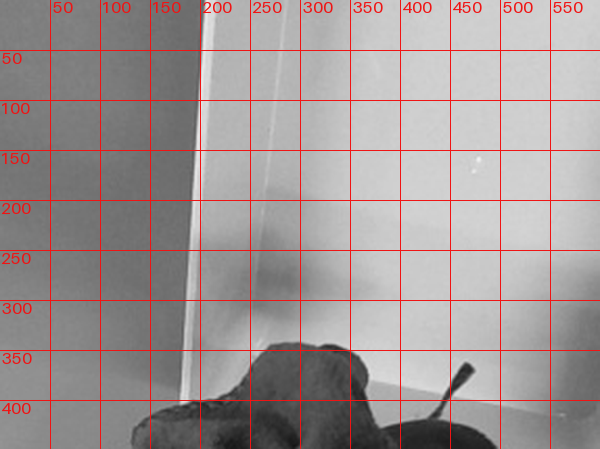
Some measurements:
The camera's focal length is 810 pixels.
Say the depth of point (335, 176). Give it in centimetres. 44.4 cm
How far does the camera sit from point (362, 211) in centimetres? 44.9 cm
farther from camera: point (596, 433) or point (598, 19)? point (596, 433)
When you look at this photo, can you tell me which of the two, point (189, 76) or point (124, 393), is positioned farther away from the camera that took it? point (124, 393)
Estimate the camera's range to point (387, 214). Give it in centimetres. 44.7 cm
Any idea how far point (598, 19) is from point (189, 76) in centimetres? 21.0 cm
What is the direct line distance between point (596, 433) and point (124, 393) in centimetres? 30.0 cm
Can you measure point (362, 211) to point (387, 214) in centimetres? 1.4 cm
